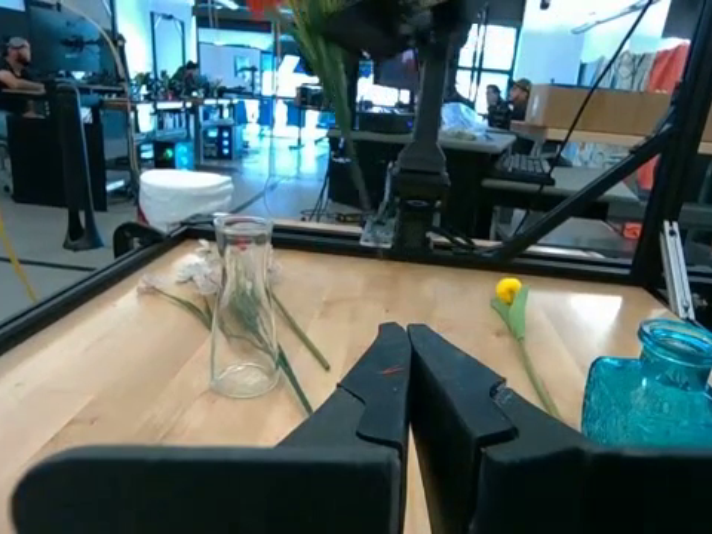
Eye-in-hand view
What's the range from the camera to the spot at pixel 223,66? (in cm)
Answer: 474.3 cm
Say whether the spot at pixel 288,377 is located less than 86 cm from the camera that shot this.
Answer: yes
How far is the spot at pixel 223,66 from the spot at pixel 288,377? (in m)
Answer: 4.945 m
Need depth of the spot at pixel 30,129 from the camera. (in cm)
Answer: 366.4 cm
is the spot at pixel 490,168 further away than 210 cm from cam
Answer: no
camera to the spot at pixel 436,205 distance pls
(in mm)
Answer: 740 mm
